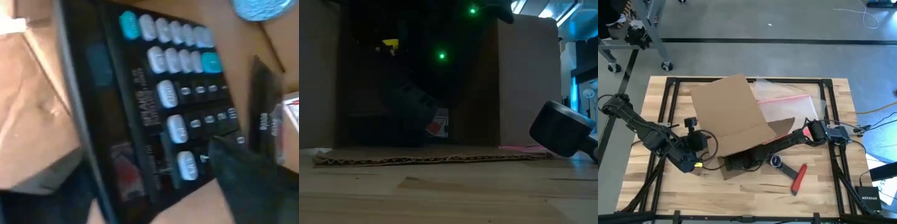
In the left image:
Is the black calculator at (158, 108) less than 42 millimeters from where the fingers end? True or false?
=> True
